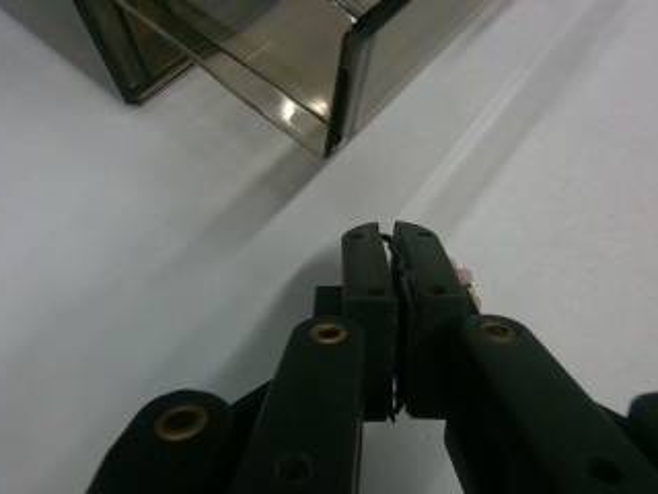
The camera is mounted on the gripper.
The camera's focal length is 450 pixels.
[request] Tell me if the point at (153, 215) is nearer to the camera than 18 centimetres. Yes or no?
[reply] yes
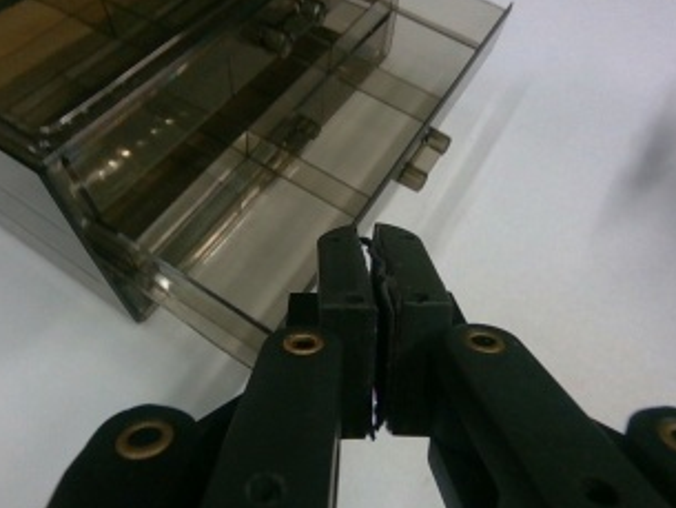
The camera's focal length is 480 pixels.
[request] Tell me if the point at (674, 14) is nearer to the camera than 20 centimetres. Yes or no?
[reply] no
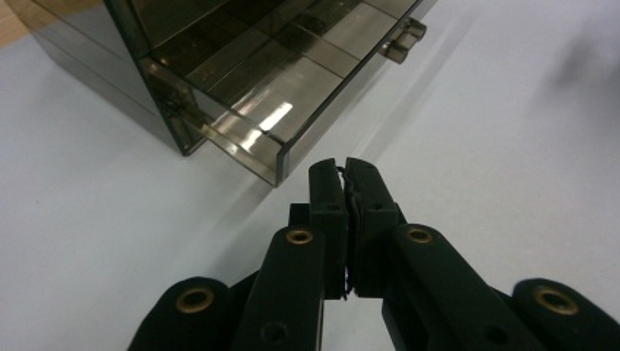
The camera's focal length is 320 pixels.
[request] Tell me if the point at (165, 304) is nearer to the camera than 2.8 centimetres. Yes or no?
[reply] no
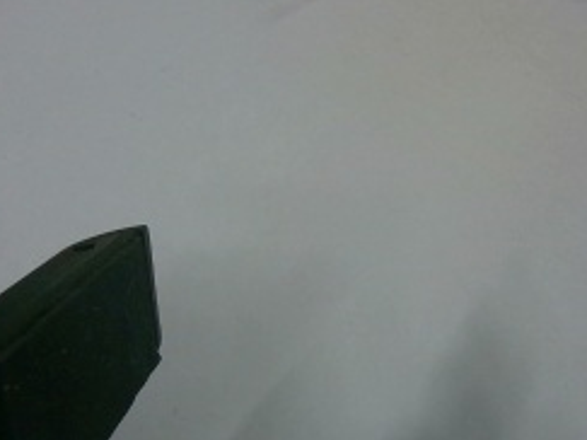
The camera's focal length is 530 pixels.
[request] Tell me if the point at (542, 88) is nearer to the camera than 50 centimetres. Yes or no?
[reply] yes
